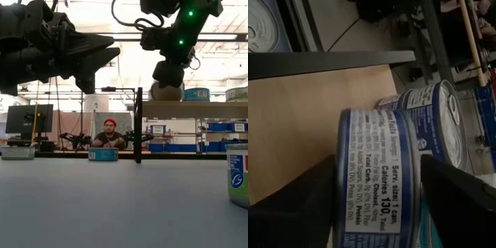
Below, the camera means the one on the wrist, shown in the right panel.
I'm the arm. In my wrist camera, how far is the board at (294, 118) above or below where I'm pointing? No need to be exact.
Answer:
Up 10 millimeters.
Relative to my gripper, is the board at (294, 118) on the left or the right?
A) right
B) left
Answer:
B
Still short of the board at (294, 118) after the jaws advance 20 millimeters straight ahead?
A) No
B) Yes
Answer:
B
What is the lateral distance, with direction, from the gripper tips to the blue-labelled tin at (376, 180)? No need to be exact.
Answer:
Left 4 millimeters.
